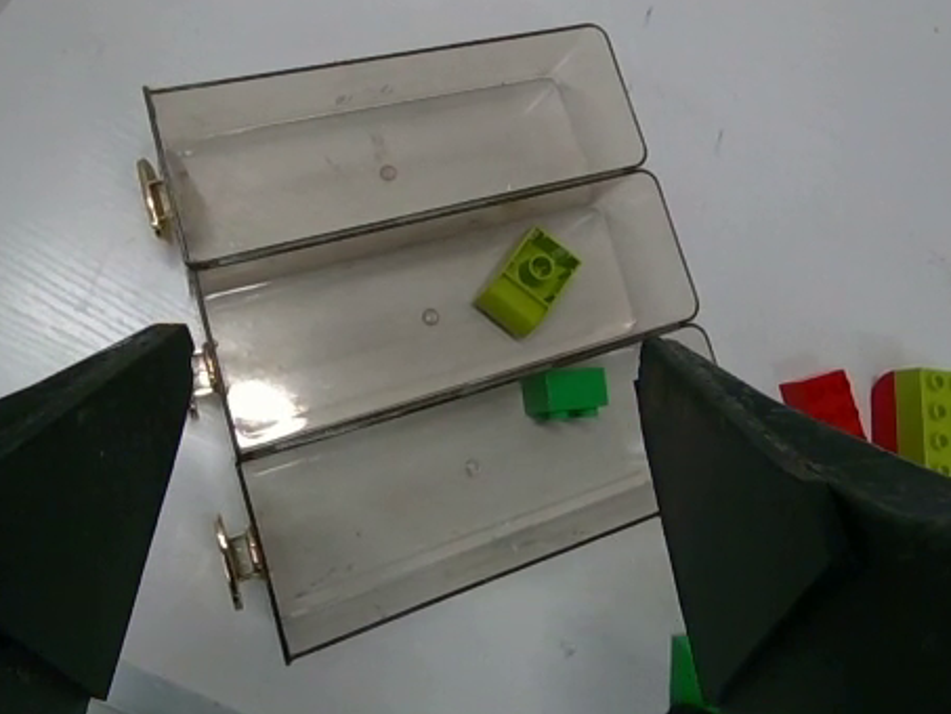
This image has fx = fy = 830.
Prompt: Coming at the yellow-green lego seen at (935, 439) from the same side as the small green lego seen at (538, 269): is that the right or left in the camera image?
Response: Left.

Prompt: Which side of the small green lego seen at (538, 269), left or right from the camera's view, can a gripper come in from sideways with no risk of bumping the yellow-green lego seen at (935, 439)?
Response: Left.

